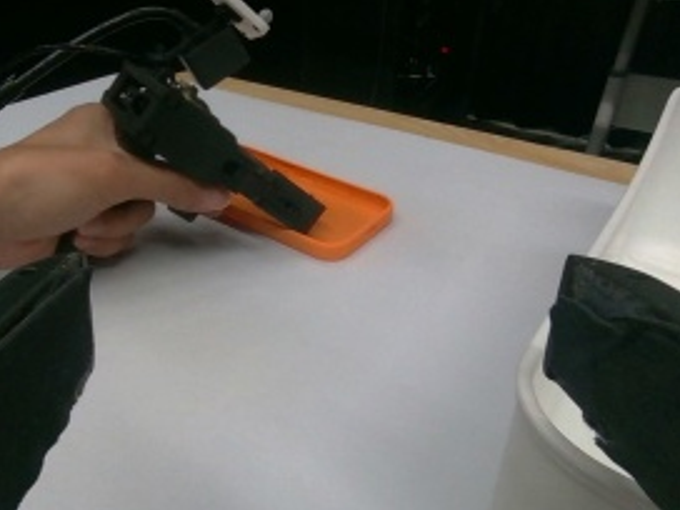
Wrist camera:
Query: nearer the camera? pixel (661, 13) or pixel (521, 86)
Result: pixel (661, 13)
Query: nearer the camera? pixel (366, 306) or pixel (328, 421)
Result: pixel (328, 421)
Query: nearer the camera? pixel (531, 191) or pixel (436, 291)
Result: pixel (436, 291)
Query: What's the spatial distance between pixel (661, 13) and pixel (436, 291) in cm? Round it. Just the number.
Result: 168
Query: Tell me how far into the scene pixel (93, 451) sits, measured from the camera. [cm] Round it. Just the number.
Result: 20
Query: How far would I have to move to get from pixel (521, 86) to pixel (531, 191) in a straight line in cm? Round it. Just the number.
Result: 186
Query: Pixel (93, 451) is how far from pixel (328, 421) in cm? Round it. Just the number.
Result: 9
